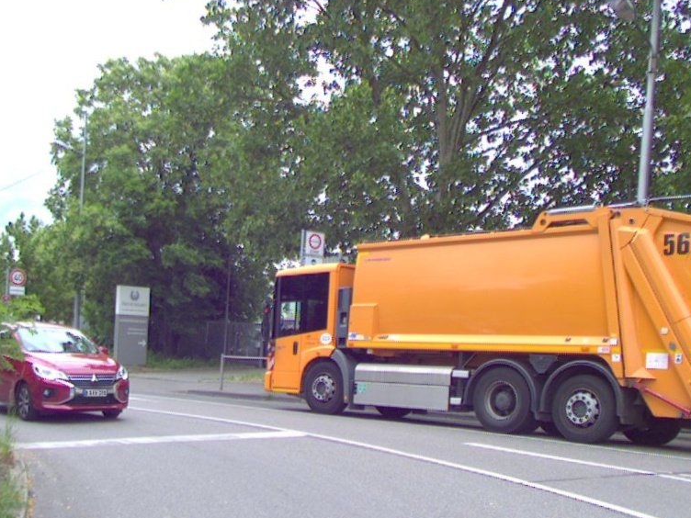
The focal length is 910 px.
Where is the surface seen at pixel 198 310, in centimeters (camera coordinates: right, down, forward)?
(-616, 208, 3805)

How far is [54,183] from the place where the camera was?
39147 millimetres

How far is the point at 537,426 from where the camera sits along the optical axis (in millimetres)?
14716

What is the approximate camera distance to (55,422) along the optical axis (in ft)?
41.5

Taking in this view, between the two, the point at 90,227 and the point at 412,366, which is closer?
the point at 412,366

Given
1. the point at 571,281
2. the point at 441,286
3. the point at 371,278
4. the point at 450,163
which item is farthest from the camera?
the point at 450,163

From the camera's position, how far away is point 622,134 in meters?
26.0

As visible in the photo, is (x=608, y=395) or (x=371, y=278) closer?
(x=608, y=395)

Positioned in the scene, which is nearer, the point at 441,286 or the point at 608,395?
the point at 608,395

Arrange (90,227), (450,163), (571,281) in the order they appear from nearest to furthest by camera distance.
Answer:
(571,281) → (450,163) → (90,227)

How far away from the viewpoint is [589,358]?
14.0 m

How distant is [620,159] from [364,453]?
2309 cm

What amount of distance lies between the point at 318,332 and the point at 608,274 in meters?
5.80

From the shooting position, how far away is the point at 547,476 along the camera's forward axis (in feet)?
31.2

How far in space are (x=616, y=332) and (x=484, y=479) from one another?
5353 millimetres

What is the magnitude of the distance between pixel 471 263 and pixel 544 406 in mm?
2637

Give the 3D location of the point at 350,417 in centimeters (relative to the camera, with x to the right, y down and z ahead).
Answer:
(8, 264, 1584)

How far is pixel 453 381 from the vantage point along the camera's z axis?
15.4 metres

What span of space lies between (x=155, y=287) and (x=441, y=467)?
1114 inches

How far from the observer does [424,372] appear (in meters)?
15.8

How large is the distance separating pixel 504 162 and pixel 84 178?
58.8ft

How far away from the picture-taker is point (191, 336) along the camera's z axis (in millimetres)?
41675

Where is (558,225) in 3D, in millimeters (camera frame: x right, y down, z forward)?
(3187, -457, 14740)
